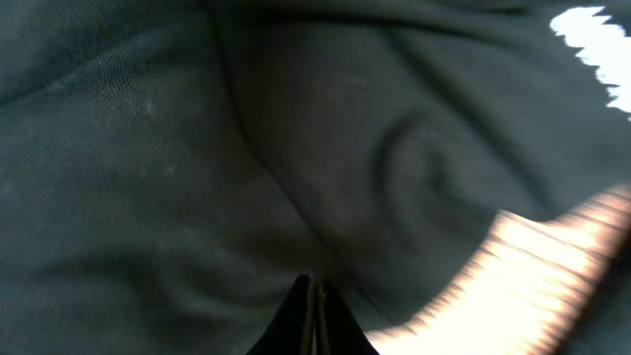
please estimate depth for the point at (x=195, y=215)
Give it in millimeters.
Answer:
107 millimeters
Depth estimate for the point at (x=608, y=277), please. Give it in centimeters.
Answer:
12.0 centimeters
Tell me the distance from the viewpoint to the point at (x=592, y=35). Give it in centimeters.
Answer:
9.9 centimeters
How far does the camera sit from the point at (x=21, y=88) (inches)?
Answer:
3.6 inches
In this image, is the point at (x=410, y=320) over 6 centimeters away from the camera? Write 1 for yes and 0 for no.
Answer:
1
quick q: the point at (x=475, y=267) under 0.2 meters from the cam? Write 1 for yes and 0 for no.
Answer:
1
